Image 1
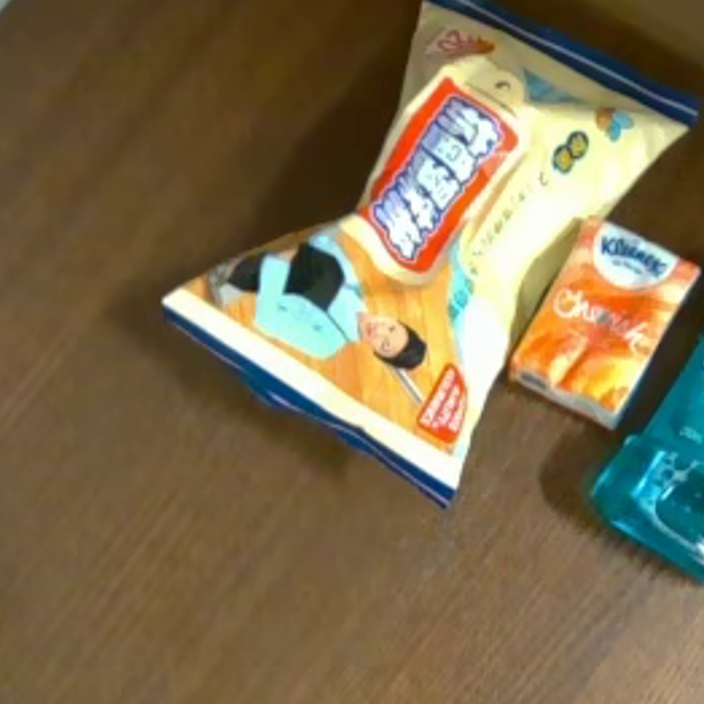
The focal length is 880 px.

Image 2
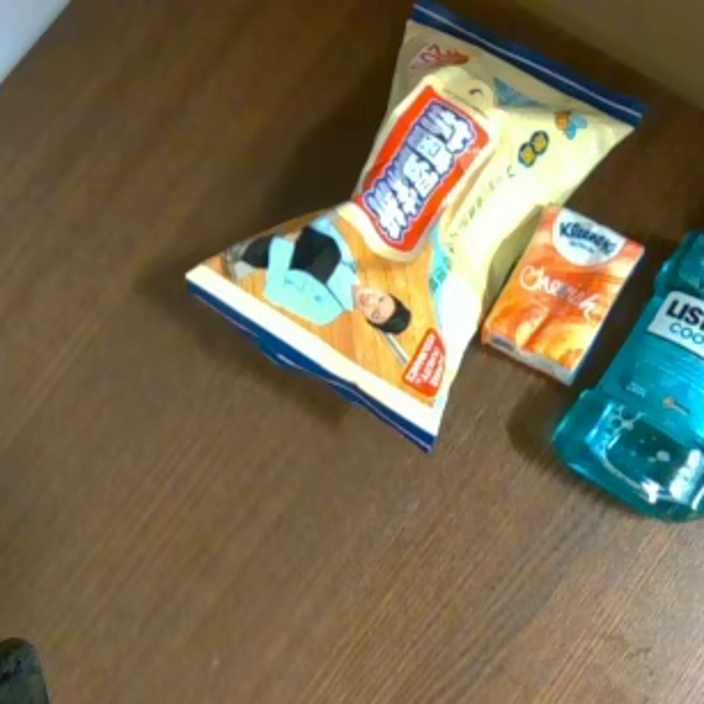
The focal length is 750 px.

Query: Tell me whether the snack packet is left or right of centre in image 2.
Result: right
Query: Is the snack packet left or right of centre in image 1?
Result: right
